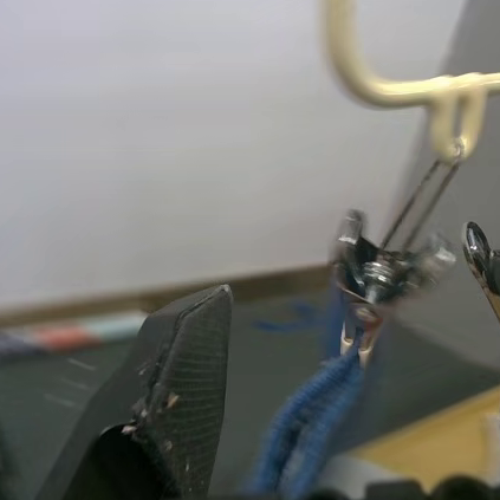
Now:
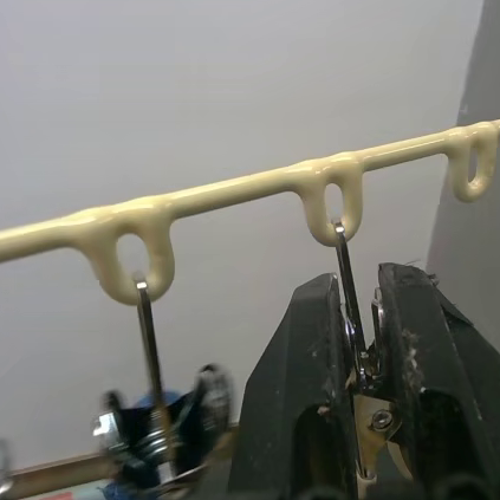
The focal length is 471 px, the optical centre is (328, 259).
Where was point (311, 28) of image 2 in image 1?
out of view
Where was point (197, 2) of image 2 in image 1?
out of view
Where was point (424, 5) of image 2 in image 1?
out of view
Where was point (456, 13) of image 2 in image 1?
out of view
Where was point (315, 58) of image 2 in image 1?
out of view
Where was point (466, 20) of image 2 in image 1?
out of view
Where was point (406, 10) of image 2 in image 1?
out of view
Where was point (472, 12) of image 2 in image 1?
out of view
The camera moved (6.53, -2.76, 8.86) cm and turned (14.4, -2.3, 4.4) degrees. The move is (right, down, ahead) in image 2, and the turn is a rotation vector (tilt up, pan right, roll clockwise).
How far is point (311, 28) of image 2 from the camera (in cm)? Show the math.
Match in image 1: out of view, so can't triangulate
Estimated depth ≈ 66.7 cm
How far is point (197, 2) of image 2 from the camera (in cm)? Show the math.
Match in image 1: out of view, so can't triangulate
Estimated depth ≈ 60.3 cm
